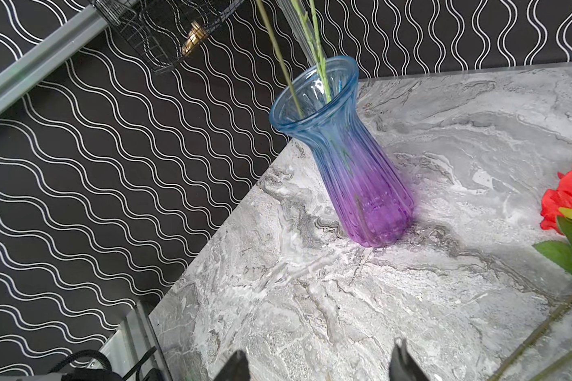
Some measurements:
1. What's the spacing between the jaw tips and the purple vase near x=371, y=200? Reply in plain English.
The gap is 247mm.
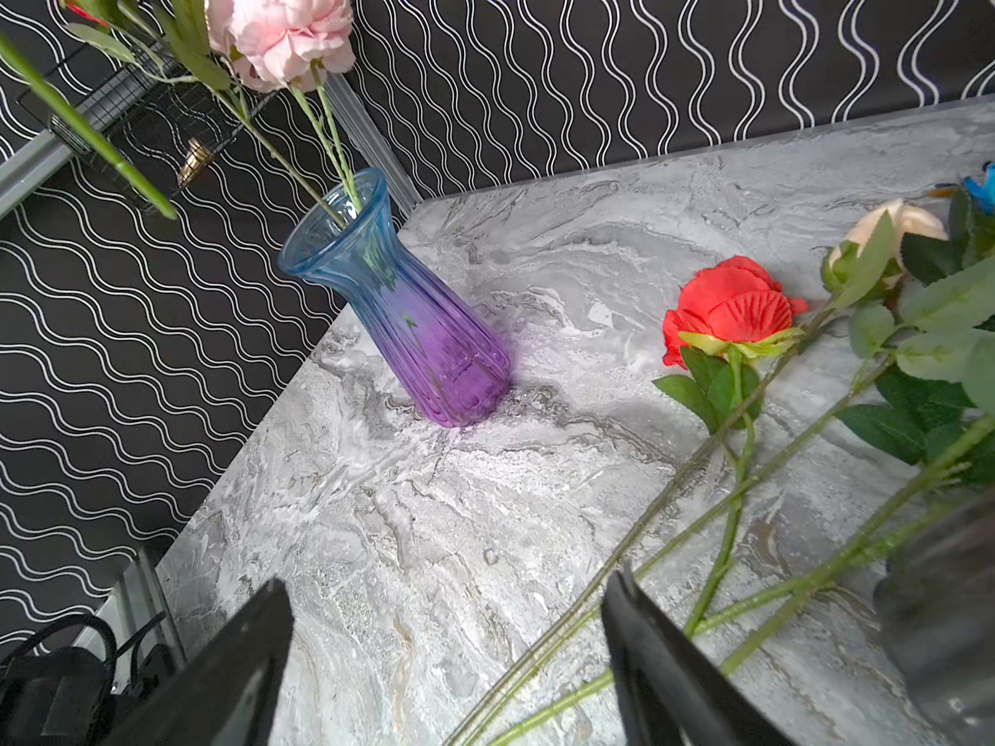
2. What's the spacing between the jaw tips and the purple vase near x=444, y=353? Reply in plain English.
The gap is 270mm.
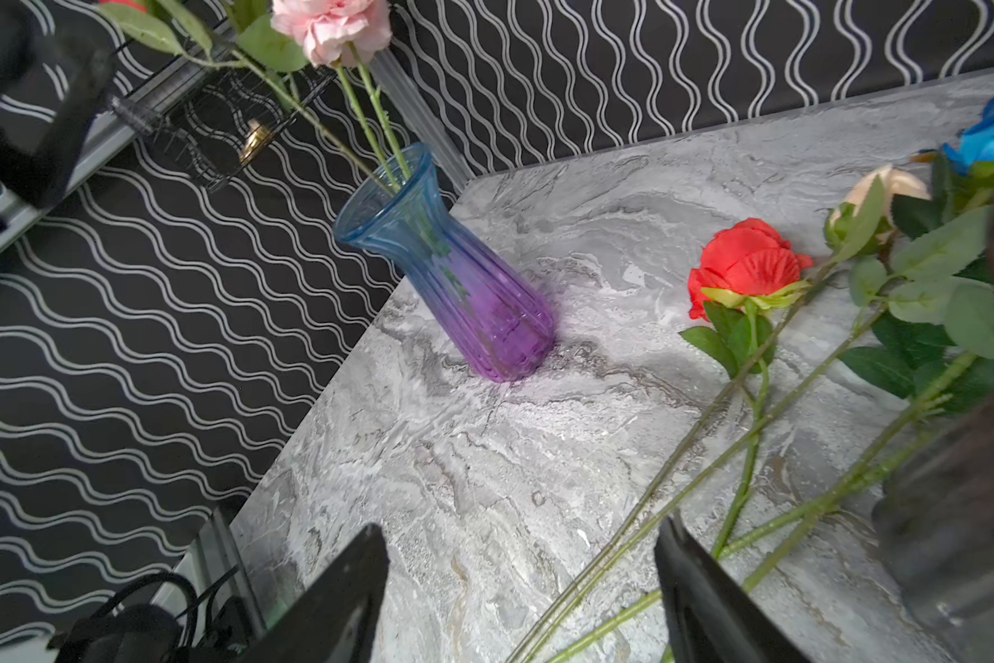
3. What's the spacing between the jaw tips and the purple vase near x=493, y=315? Reply in plain English.
The gap is 266mm.
